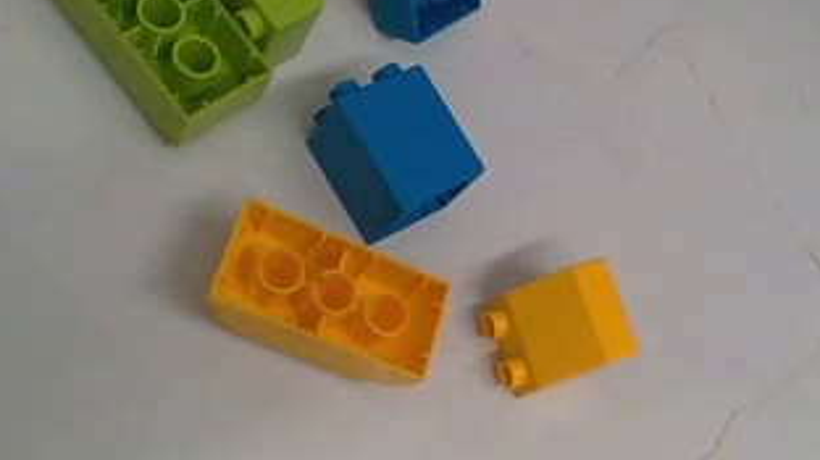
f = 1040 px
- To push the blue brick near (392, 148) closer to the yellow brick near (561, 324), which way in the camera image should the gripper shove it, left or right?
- Right.
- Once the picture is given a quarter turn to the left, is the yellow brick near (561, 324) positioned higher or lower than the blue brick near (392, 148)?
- Higher.
